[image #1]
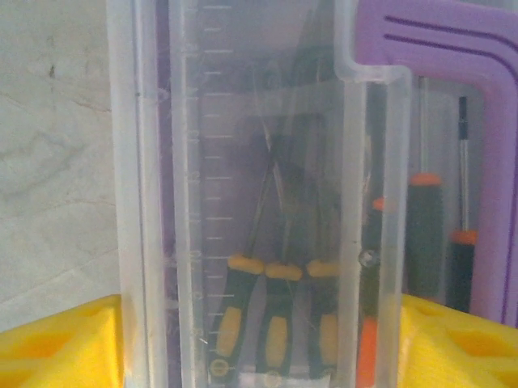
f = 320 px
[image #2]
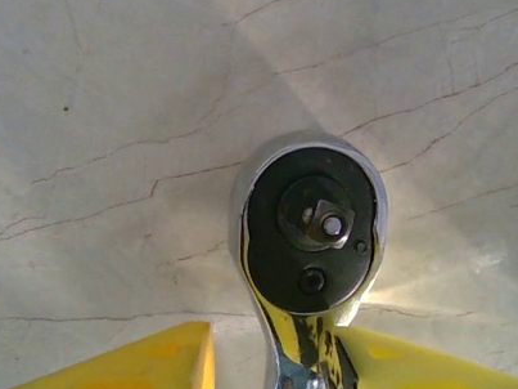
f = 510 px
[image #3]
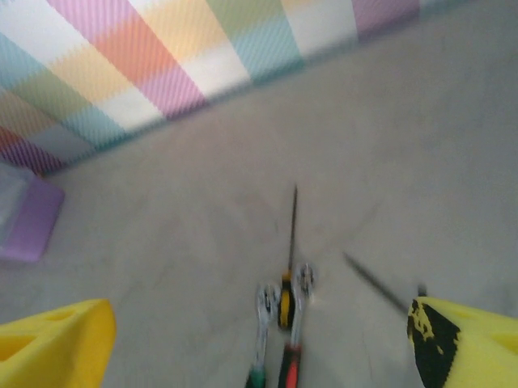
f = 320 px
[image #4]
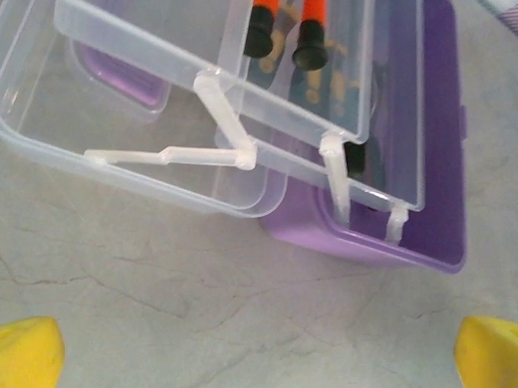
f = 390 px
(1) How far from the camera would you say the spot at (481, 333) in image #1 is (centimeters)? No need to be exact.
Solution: 7 cm
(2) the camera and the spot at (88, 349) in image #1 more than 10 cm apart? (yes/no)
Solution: no
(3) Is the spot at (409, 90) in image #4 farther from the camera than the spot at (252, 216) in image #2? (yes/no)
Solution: yes
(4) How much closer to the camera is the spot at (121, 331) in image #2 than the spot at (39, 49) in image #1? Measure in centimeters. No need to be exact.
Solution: 8 cm
